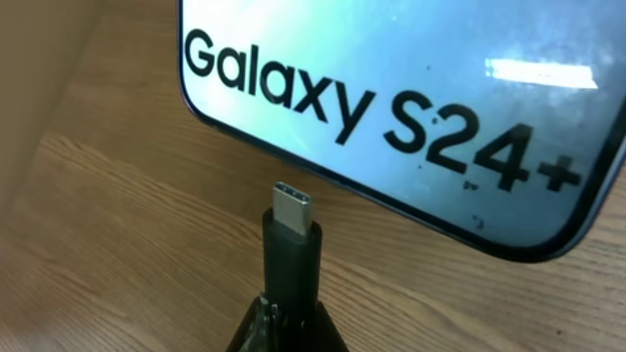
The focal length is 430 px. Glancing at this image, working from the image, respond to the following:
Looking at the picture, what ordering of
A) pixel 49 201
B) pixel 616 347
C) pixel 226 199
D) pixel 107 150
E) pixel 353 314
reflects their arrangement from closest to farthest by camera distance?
pixel 616 347 < pixel 353 314 < pixel 226 199 < pixel 107 150 < pixel 49 201

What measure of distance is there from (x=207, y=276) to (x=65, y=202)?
317mm

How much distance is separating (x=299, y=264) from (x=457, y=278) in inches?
11.70

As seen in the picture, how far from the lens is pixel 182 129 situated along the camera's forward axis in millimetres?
551

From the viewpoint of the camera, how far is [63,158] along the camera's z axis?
2.193 feet

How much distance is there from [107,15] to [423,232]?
2.188 feet

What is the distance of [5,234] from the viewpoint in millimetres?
692

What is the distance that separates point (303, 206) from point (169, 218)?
470mm

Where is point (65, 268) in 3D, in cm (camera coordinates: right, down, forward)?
(-34.8, 13.0, 58.9)

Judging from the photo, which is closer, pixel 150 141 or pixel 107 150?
pixel 150 141

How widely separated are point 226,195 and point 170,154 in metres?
0.118

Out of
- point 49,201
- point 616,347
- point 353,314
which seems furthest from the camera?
point 49,201

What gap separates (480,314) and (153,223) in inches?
15.09

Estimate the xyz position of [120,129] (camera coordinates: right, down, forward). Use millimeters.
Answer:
(-283, -68, 617)

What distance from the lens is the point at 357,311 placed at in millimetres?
379

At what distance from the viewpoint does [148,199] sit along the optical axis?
0.544 metres

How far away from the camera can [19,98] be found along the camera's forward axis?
68.8 cm

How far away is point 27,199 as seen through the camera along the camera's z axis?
690 millimetres

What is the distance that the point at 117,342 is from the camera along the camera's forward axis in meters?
0.502

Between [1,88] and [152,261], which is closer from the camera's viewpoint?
[152,261]

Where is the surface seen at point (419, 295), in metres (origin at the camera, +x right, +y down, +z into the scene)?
(0.088, 0.099, 0.359)

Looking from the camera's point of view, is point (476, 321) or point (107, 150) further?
point (107, 150)

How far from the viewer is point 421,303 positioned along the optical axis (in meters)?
0.357
